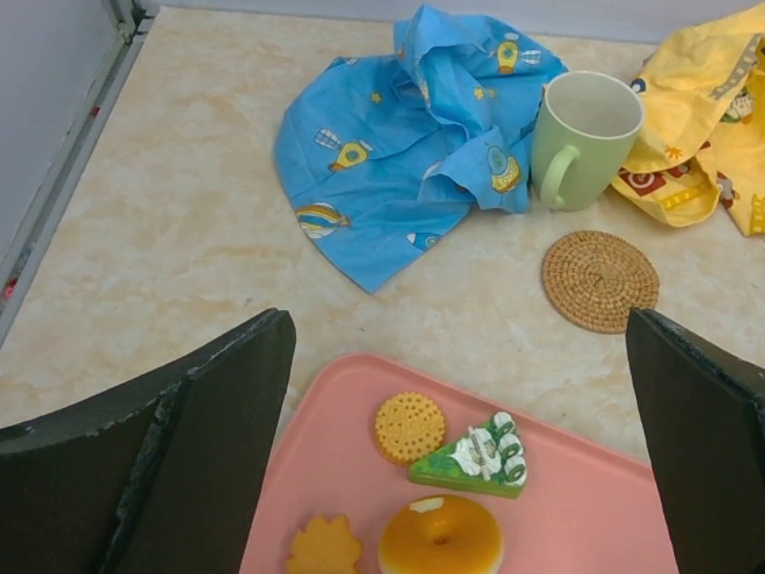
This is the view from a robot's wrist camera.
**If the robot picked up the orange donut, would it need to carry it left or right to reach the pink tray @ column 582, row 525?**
right

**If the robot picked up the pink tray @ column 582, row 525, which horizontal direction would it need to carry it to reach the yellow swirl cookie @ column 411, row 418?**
left

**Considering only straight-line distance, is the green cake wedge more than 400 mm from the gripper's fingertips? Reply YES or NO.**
NO

